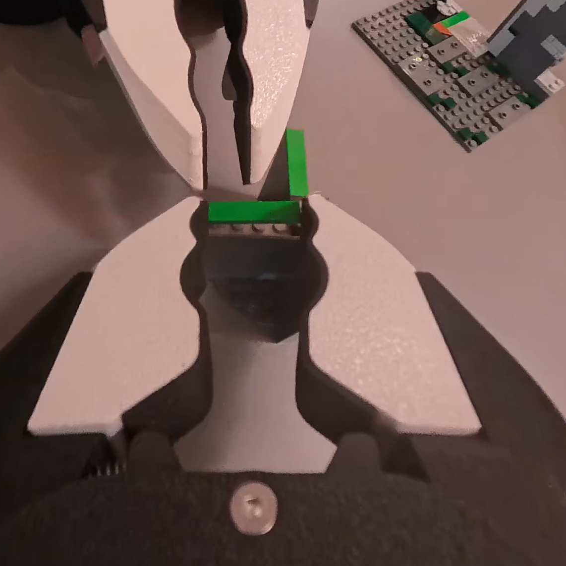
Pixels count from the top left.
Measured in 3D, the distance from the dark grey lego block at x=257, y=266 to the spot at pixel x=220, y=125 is 118 mm.
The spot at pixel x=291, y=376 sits 206 mm from the camera.
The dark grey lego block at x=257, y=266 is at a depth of 162 mm.
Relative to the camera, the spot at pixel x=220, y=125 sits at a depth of 232 mm.
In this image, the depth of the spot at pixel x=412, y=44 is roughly 283 mm.
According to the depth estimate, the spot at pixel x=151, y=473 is 59 mm from the camera.
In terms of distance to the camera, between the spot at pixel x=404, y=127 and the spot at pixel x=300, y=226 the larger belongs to the spot at pixel x=404, y=127.
